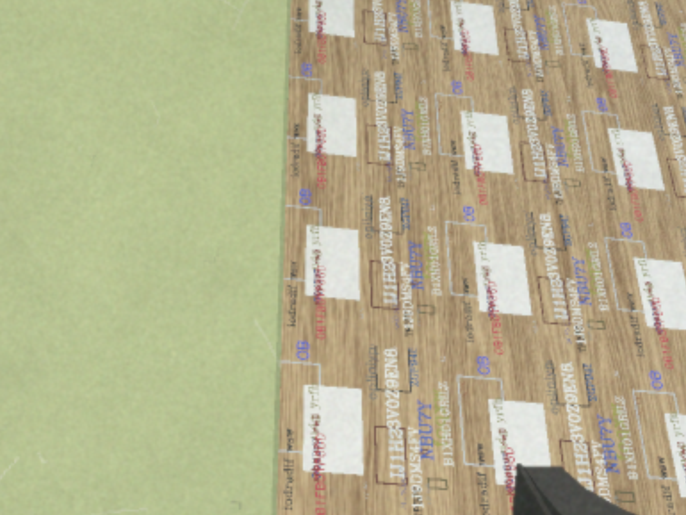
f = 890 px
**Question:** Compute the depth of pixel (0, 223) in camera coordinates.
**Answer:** The depth is 12.4 in.

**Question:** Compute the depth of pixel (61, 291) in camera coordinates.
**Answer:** The depth is 12.1 in.

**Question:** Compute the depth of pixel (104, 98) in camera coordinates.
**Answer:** The depth is 14.0 in.

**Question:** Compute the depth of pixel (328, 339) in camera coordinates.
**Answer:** The depth is 46.6 in.

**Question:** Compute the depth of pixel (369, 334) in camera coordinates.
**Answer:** The depth is 47.3 in.

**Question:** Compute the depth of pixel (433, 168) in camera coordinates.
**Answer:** The depth is 54.0 in.

